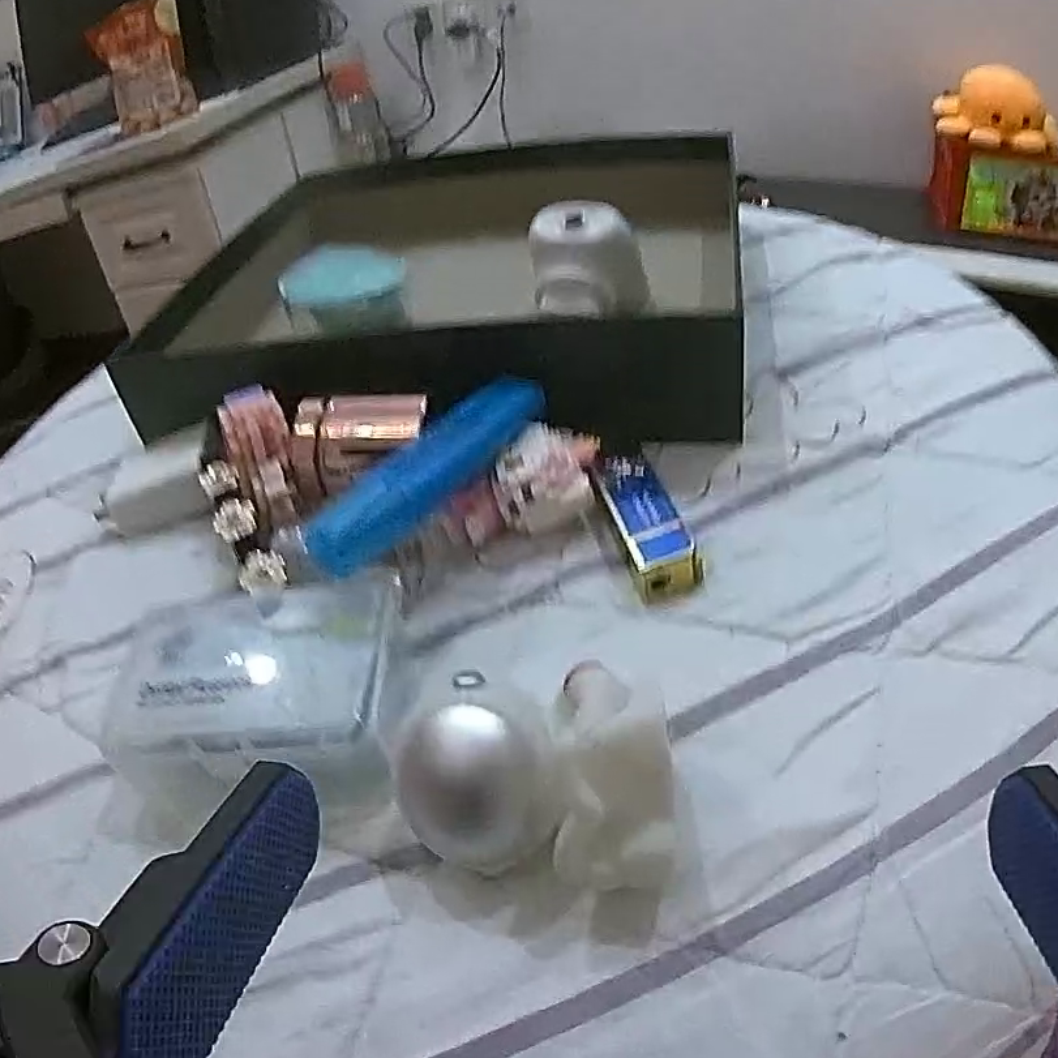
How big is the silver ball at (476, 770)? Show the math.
Physical size: about 4.3 cm
Opposite edges: (423, 703), (538, 849)
Size in pixels = sqrt((538 - 423)^2 + (849 - 703)^2) = 186 px
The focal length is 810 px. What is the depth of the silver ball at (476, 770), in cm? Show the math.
Depth = focal length * physical size / size in pixels = 810 * 4.3 / 186 = 18.7 cm
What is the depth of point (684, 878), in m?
0.181
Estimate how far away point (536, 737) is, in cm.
17.6
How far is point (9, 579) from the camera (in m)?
0.274
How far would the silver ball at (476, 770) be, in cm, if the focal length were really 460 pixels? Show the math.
Depth = focal length * physical size / size in pixels = 460 * 4.3 / 186 = 10.6 cm
